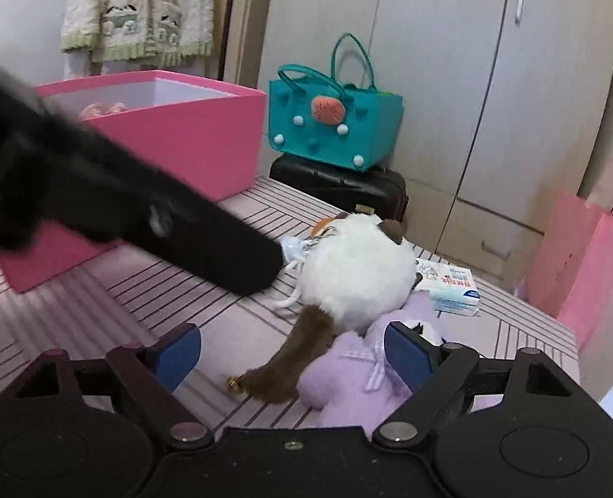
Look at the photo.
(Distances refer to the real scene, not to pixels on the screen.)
Q: Measure point x=514, y=243 to point x=185, y=223, straight line.
A: 109 centimeters
Q: Measure point x=546, y=233 to point x=317, y=212, straight line.
A: 67 centimeters
Q: Measure point x=368, y=391 to point x=278, y=9, straight line.
A: 114 centimeters
Q: Where along the depth axis is point x=178, y=100, counting from the camera?
A: 41 centimeters
Q: Which one is deeper in the image, point x=514, y=243 or point x=317, y=212?
A: point x=514, y=243
Q: Point x=546, y=233 is how far from the camera?
A: 73 centimeters
